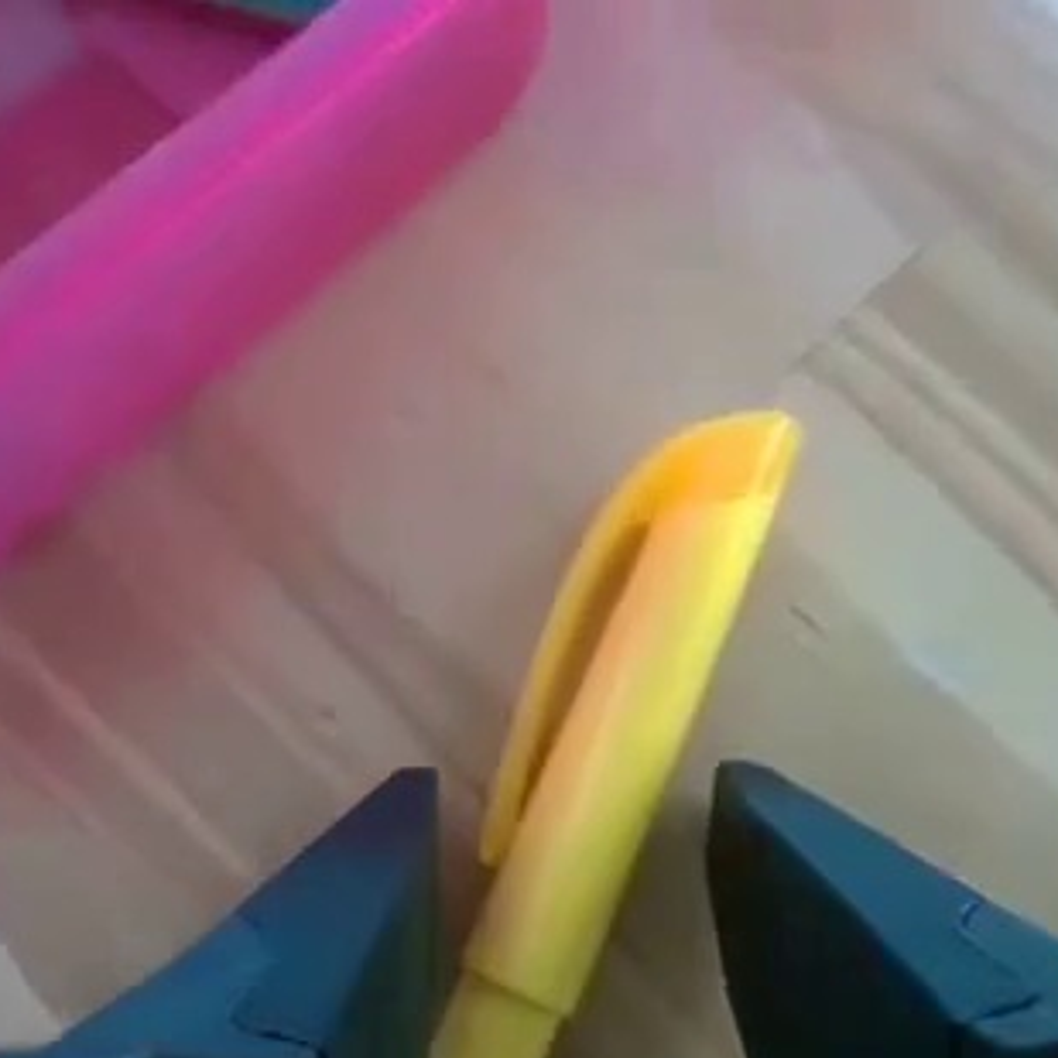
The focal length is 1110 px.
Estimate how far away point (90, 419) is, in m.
0.115
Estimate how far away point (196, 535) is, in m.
0.123
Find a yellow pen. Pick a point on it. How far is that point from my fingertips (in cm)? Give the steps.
Where the fingertips would meet: pixel (571, 815), depth ≈ 10.9 cm
Yellow pen: pixel (600, 734), depth ≈ 10.4 cm
Ahead = object depth − fingertip depth = 10.4 − 10.9 = -0.5 cm
Right of the fingertips ≈ 0.2 cm
Down from the fingertips ≈ -0.8 cm
Total distance = √(ahead² + right² + down²) = √((-0.5)² + 0.2² + (-0.8)²) = 1.0 cm
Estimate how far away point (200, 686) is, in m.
0.118
